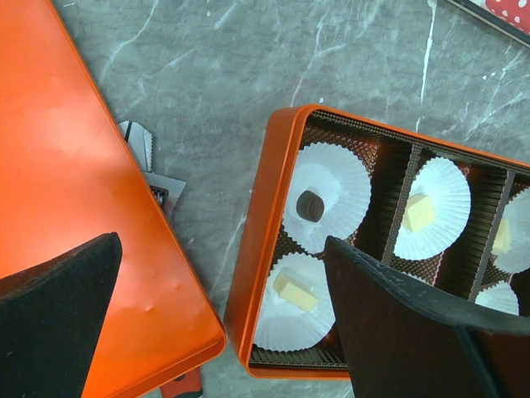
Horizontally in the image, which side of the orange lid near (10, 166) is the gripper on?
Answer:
right
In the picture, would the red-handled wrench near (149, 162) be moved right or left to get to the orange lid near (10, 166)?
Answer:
left
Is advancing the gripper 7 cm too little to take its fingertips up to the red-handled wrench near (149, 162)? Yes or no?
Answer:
yes
